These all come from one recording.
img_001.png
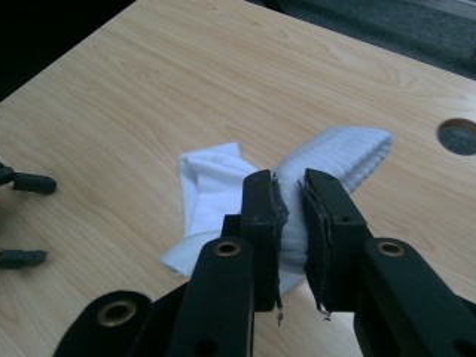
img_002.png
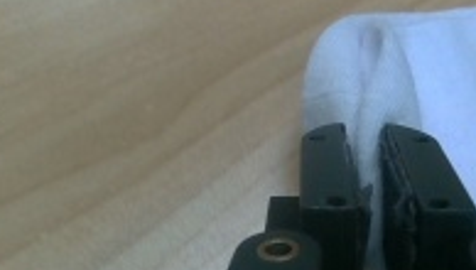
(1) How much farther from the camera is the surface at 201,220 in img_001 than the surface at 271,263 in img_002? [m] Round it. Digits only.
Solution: 0.26
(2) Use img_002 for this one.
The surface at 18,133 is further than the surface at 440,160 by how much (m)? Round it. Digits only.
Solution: 0.05
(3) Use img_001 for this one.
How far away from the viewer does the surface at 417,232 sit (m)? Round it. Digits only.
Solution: 0.29
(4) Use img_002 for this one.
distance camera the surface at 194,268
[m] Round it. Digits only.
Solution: 0.12
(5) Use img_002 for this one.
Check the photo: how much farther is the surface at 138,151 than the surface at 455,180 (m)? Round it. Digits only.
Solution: 0.05
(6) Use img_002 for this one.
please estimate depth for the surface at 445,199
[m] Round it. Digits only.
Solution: 0.08
